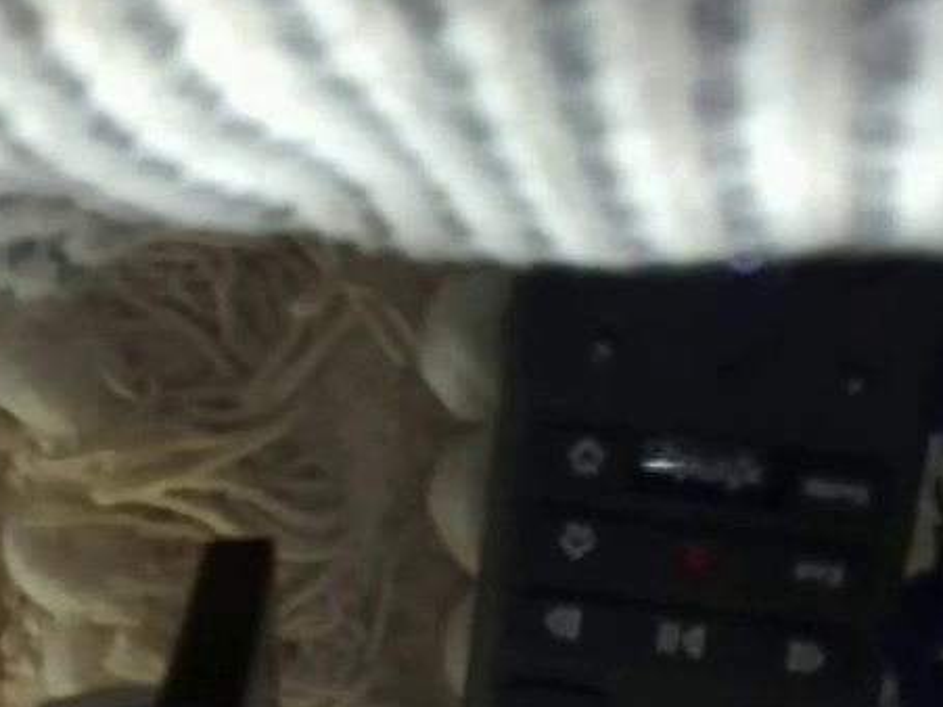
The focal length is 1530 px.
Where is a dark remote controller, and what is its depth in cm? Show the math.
Pixel: (711, 425)
Edge pixels: (482, 570), (884, 614)
Size in pixels = sqrt((884 - 482)^2 + (614 - 570)^2) = 404 px
Real size ≈ 4.5 cm
Depth = focal length * real size / size in pixels = 1530 * 4.5 / 404 = 17.0 cm
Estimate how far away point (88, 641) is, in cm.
18.8
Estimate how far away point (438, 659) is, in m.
0.187
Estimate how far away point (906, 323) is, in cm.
16.7
